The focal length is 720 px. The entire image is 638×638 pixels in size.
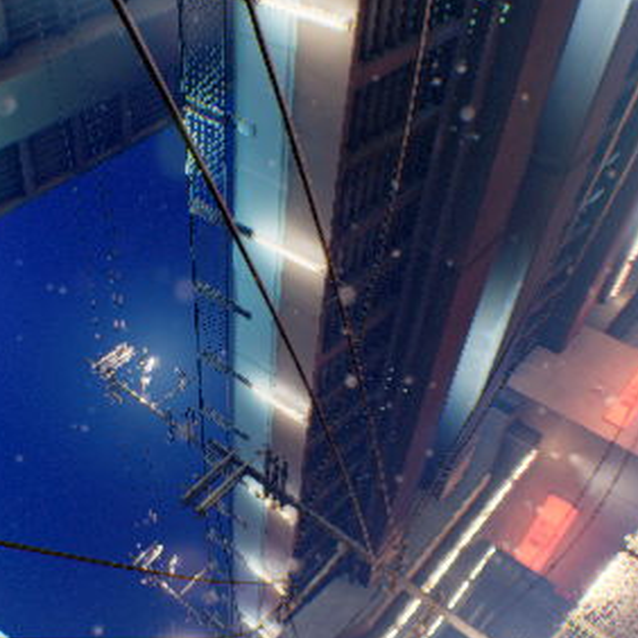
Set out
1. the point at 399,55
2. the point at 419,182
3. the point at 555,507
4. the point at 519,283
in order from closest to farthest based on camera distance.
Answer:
the point at 399,55 < the point at 419,182 < the point at 519,283 < the point at 555,507

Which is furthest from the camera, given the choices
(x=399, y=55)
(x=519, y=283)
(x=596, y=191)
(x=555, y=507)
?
(x=555, y=507)

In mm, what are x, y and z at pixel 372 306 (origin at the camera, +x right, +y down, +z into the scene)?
(1201, -249, 19364)

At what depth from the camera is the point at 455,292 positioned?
18.8m

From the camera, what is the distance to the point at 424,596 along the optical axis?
46.8 feet

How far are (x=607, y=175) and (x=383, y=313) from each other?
18.0 metres

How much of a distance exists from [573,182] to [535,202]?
4.67ft

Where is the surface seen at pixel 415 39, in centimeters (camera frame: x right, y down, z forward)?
(160, -507, 1428)

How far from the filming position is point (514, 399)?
123 ft

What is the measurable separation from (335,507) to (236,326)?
930 cm

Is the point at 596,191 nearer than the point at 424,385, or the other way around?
the point at 424,385

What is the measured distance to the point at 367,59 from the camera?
13461mm

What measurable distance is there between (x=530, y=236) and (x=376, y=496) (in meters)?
9.74

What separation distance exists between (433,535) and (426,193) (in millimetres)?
18857

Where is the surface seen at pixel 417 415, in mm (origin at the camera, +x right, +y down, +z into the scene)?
(2672, 2886, 21852)

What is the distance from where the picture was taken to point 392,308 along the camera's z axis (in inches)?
769

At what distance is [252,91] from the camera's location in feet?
46.3

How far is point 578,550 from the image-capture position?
40733mm

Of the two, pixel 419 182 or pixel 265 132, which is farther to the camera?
pixel 419 182

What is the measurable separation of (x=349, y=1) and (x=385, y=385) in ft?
38.8

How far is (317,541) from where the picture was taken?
84.6 feet

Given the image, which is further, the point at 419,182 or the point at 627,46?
the point at 627,46

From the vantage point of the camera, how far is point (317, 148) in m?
14.0
